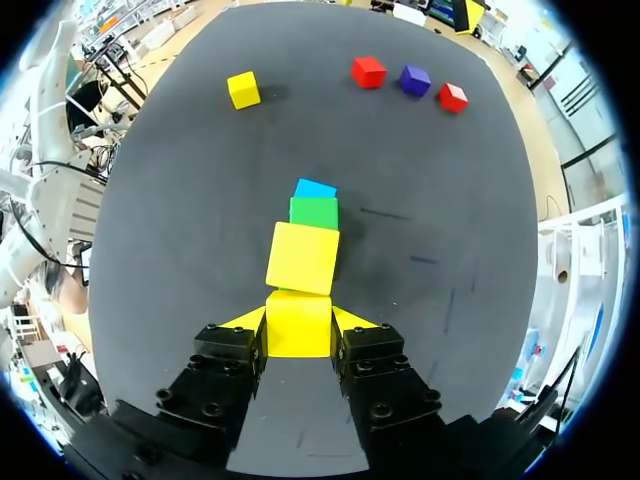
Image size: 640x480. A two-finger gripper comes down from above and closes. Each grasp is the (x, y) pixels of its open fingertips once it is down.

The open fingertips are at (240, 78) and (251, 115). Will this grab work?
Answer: Yes

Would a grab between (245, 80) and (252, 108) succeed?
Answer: Yes

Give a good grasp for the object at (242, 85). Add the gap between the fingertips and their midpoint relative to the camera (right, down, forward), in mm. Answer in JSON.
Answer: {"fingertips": [[225, 101], [267, 88]], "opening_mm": 53, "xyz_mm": [-71, -162, 202]}

